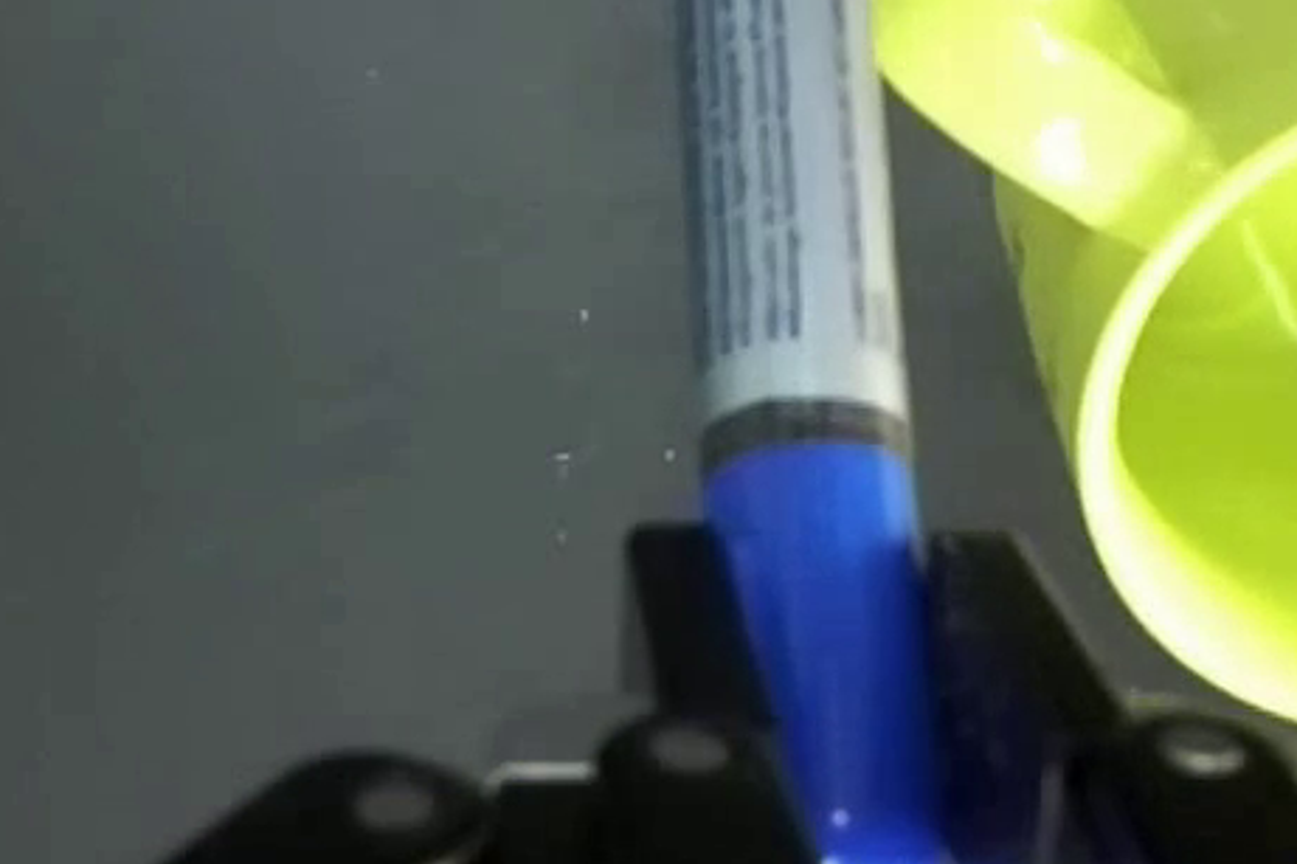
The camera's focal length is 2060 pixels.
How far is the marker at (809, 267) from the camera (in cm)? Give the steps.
Actual span: about 1.8 cm
Edges: (692, 277), (894, 261)
Span in pixels = sqrt((894 - 692)^2 + (277 - 261)^2) = 203 px
Depth = focal length * actual span / span in pixels = 2060 * 1.8 / 203 = 18.3 cm
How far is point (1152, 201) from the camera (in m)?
0.23
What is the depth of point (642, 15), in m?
0.32
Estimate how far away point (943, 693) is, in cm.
16.4
